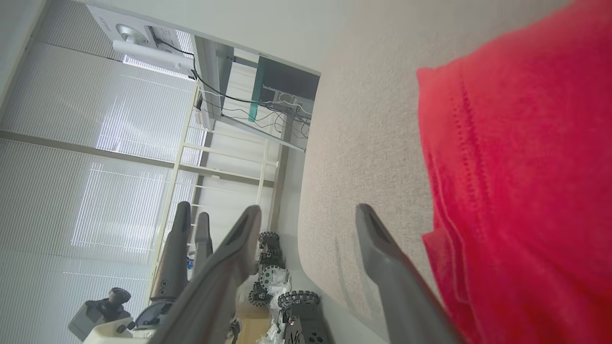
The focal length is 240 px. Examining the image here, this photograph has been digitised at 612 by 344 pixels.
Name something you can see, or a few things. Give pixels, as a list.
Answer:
- red cloth (516,167)

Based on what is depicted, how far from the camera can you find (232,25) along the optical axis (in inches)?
31.06

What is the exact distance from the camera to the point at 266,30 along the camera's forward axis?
0.80 meters

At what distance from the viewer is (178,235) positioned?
0.666ft

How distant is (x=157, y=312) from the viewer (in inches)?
6.78

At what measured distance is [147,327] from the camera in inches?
6.54

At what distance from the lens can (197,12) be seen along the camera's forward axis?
0.75 metres

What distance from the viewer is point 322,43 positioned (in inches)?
32.58

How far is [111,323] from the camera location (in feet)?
0.59
